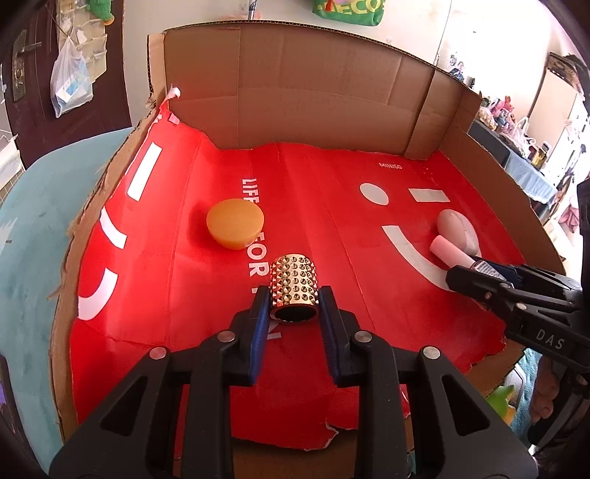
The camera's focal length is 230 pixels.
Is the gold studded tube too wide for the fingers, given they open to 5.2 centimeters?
No.
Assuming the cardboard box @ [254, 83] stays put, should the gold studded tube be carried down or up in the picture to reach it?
Up.
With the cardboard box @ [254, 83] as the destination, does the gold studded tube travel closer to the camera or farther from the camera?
Farther.
